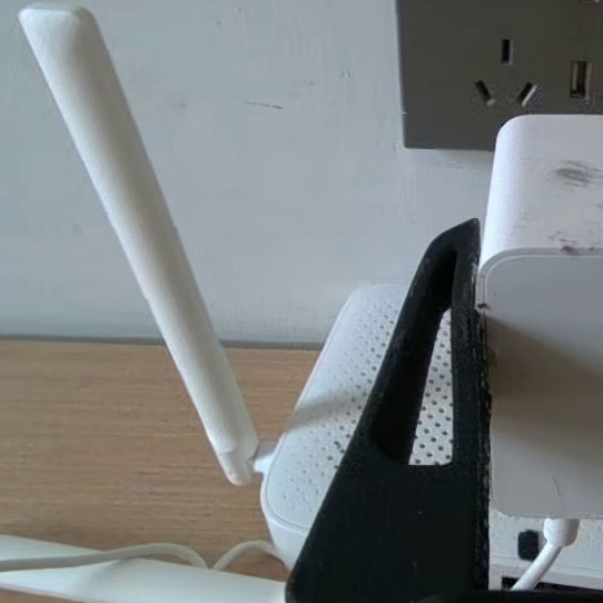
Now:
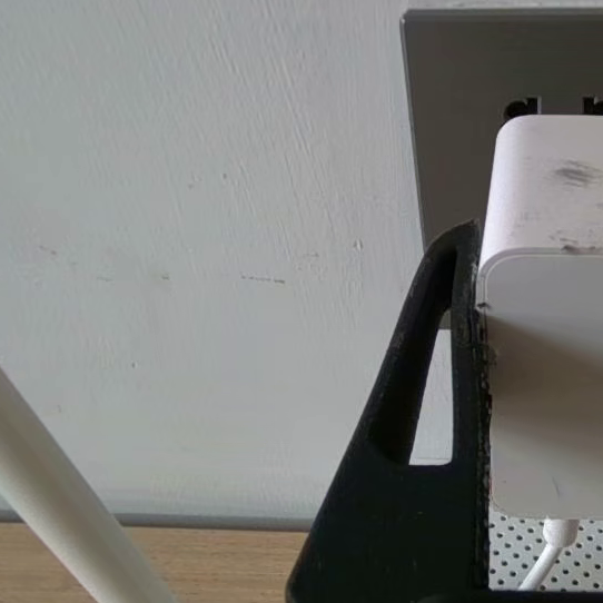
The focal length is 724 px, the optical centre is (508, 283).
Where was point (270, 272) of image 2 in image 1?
[273, 99]
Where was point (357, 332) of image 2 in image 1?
[343, 156]
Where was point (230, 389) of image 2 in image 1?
[233, 212]
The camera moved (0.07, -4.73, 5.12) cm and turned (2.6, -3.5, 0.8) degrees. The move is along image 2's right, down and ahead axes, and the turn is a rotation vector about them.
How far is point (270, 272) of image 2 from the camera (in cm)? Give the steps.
In image 1: (273, 99)
Lens distortion: small
Corrected for the turn = (273, 99) rotated by (-2.6, 3.5, -0.8) degrees = (321, 139)
Parallax in y = 139 − 272 = -133 px
Pixels from centre = 139 − 283 = -144 px
Depth = (focal length × move down − pixels from centre × move ahead) ÷ parallax = (724 × (-4.73) − (-144) × 5.12) ÷ (-133) = (-3424.52 − (-737.28)) ÷ (-133) = -2687.24 ÷ (-133) = 20.2 cm
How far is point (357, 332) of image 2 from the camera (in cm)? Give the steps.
In image 1: (343, 156)
Lens distortion: small
Corrected for the turn = (343, 156) rotated by (-2.6, 3.5, -0.8) degrees = (388, 193)
Parallax in y = 193 − 332 = -139 px
Pixels from centre = 193 − 283 = -90 px
Depth = (focal length × move down − pixels from centre × move ahead) ÷ parallax = (724 × (-4.73) − (-90) × 5.12) ÷ (-139) = (-3424.52 − (-460.8)) ÷ (-139) = -2963.72 ÷ (-139) = 21.3 cm
